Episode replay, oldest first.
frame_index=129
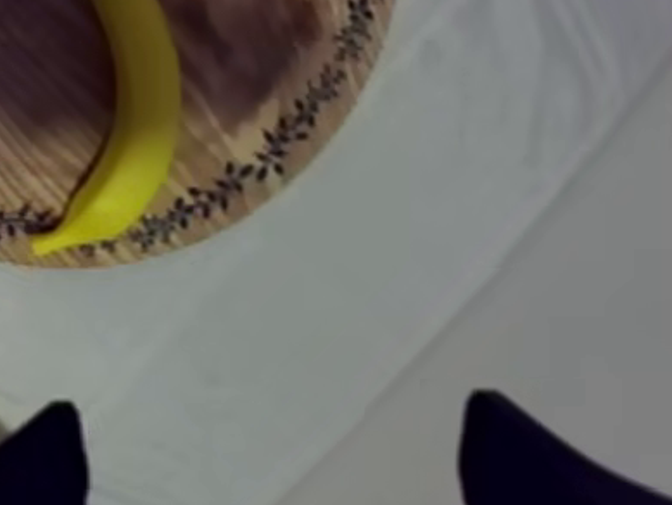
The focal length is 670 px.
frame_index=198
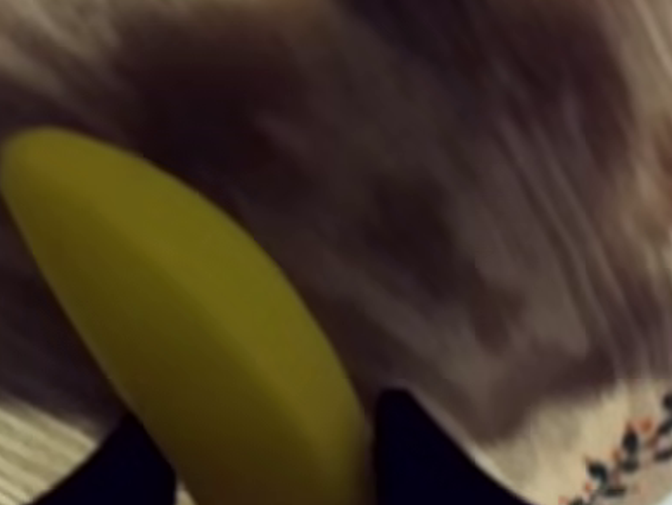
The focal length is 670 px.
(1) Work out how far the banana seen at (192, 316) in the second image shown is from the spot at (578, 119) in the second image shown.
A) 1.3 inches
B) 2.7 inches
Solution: B)
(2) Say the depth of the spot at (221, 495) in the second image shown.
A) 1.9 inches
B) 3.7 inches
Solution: B)
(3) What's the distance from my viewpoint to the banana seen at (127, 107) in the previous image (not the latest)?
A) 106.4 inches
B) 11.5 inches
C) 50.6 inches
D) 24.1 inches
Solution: B)
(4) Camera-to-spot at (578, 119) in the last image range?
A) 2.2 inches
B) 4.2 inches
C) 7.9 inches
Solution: B)
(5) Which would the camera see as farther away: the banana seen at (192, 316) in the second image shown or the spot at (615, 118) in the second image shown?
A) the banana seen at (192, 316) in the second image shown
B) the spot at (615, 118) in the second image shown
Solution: B)
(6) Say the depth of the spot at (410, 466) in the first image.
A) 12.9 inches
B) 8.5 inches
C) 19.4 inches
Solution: C)
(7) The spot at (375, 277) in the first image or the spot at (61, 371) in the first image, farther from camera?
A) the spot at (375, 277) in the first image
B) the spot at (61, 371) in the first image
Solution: A)
